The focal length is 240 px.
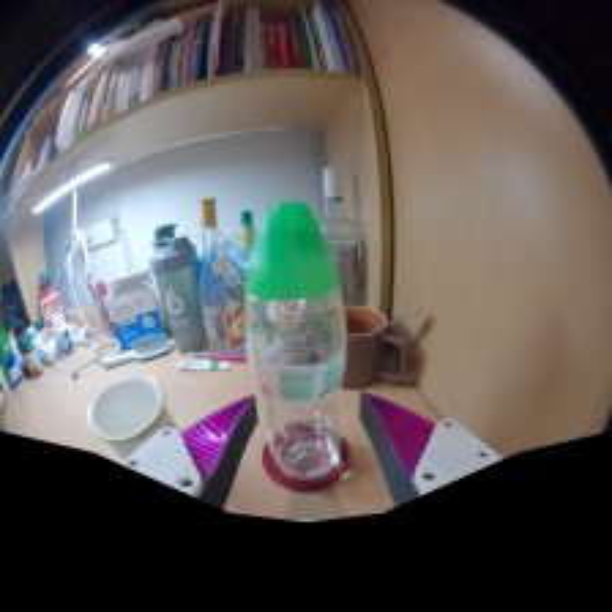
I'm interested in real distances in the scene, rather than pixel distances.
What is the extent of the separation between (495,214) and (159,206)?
0.753 meters

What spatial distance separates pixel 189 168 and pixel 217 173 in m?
0.089

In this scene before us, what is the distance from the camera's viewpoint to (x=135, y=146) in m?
0.312

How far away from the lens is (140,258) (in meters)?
0.594

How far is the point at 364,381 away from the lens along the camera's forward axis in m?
0.316

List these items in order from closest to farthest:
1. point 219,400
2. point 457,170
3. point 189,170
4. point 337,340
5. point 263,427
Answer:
point 337,340 → point 457,170 → point 263,427 → point 219,400 → point 189,170

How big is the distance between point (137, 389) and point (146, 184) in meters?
0.630

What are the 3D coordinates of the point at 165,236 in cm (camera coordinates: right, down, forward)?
(-29.5, -14.4, 42.3)

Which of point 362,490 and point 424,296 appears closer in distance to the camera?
point 362,490

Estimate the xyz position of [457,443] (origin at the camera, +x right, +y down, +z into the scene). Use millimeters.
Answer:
(65, 60, 73)

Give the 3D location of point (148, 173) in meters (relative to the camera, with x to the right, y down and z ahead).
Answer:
(-0.472, -0.394, 0.512)

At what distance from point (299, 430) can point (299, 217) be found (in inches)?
5.41

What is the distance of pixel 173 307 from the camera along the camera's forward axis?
0.379 meters

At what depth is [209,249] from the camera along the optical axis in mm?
373

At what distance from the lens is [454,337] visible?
0.224m

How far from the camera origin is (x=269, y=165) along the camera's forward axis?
1.926ft

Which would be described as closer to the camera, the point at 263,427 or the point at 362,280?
the point at 263,427

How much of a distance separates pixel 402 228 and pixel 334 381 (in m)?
0.239

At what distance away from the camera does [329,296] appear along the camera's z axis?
0.417ft

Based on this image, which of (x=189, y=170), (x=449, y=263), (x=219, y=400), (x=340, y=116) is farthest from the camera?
(x=189, y=170)

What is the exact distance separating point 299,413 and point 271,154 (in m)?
0.665

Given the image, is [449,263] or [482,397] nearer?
[482,397]

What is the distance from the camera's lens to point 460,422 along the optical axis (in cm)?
21.0
